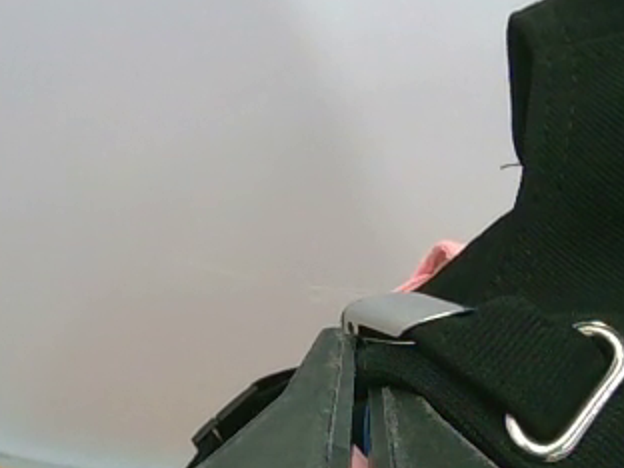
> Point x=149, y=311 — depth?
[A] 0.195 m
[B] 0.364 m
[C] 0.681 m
C
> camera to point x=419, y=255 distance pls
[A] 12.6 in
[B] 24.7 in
B
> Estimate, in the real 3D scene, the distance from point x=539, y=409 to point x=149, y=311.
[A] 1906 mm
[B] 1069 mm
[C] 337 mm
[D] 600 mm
D
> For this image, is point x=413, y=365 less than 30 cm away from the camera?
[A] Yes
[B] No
A
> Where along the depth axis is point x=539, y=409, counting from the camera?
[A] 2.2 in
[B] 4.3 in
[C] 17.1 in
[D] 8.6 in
B
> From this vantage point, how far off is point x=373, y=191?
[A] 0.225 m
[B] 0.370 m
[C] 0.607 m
C
